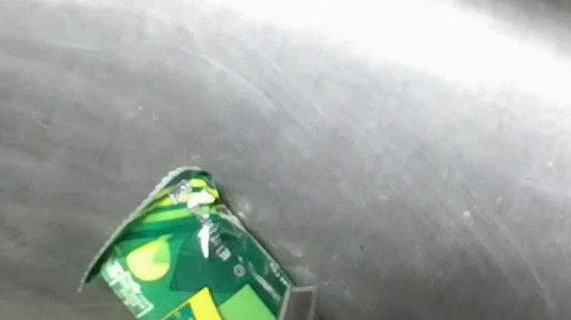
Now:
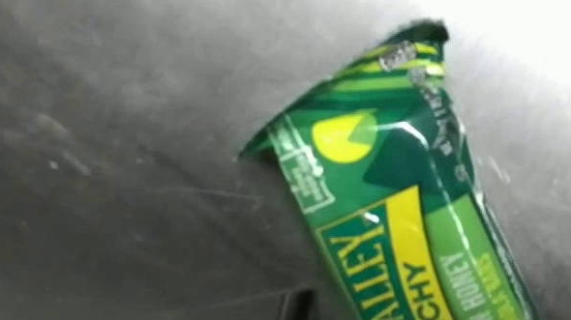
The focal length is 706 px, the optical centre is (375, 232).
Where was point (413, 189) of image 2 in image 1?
[205, 289]
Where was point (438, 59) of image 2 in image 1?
[209, 189]
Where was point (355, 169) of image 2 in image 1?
[162, 283]
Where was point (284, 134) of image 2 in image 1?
[109, 265]
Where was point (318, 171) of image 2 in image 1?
[137, 289]
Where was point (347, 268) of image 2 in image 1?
out of view
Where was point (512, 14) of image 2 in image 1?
[269, 133]
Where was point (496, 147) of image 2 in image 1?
[284, 232]
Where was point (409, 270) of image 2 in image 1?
out of view
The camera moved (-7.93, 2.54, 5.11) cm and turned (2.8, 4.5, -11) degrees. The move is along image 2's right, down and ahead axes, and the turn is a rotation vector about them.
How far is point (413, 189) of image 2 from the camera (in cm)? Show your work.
Match in image 1: (205, 289)
Lens distortion: small
Corrected for the turn = (205, 289) rotated by (-2.8, -4.5, 11) degrees = (133, 286)
Disparity in x = 133 - 413 = -280 px
Pixels from centre = 133 - 375 = -242 px
Depth = (focal length * move right - pixels from centre * move ahead) / disparity = (706 * (-7.93) - (-242) * 5.11) / (-280) = (-5598.58 - (-1236.62)) / (-280) = -4361.96 / (-280) = 15.6 cm
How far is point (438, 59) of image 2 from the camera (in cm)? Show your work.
Match in image 1: (209, 189)
Lens distortion: small
Corrected for the turn = (209, 189) rotated by (-2.8, -4.5, 11) degrees = (158, 186)
Disparity in x = 158 - 438 = -280 px
Pixels from centre = 158 - 375 = -217 px
Depth = (focal length * move right - pixels from centre * move ahead) / disparity = (706 * (-7.93) - (-217) * 5.11) / (-280) = (-5598.58 - (-1108.87)) / (-280) = -4489.71 / (-280) = 16.0 cm
